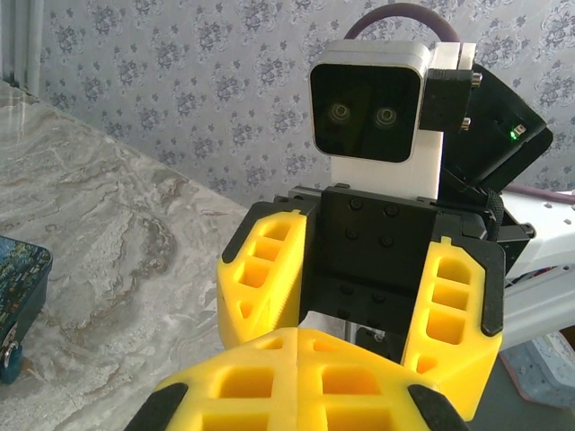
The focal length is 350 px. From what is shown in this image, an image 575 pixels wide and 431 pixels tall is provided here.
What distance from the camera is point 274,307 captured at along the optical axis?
128 millimetres

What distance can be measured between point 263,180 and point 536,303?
0.50 meters

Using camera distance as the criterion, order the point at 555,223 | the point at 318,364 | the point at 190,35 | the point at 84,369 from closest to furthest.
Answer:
the point at 318,364, the point at 555,223, the point at 84,369, the point at 190,35

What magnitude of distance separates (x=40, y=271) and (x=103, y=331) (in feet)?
0.33

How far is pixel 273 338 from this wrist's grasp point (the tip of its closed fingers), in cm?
1.3

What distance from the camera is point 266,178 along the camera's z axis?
0.71m

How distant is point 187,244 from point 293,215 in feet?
1.37

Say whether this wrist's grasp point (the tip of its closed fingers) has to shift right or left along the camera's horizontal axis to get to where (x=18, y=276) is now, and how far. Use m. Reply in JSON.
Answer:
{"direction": "left", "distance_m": 0.247}

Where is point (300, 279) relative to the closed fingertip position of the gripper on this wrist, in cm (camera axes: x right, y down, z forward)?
(0.3, -0.7, 6.5)

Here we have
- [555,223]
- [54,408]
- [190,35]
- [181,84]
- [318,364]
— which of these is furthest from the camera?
[181,84]

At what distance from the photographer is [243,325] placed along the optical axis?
11.2cm

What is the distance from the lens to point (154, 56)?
24.16 inches

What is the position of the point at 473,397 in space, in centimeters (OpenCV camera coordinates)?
(5.5, 5.5, 10.6)

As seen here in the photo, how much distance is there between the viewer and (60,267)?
0.42 meters

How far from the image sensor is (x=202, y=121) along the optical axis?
66.6 centimetres

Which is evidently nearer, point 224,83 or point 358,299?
point 358,299

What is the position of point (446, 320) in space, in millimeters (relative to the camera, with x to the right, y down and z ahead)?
(49, 33, 110)

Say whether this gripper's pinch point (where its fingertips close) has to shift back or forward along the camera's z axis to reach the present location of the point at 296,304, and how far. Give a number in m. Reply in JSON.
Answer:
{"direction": "forward", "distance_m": 0.063}

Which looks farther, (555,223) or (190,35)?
(190,35)

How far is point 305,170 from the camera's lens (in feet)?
2.25

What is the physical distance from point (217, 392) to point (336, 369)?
0.02 m

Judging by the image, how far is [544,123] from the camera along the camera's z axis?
19.2cm

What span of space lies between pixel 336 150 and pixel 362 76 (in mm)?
36

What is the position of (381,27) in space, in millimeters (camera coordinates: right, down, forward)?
(137, -289, 535)

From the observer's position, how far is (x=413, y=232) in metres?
0.15

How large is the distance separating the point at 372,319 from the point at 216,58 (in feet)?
1.83

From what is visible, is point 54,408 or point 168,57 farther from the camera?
point 168,57
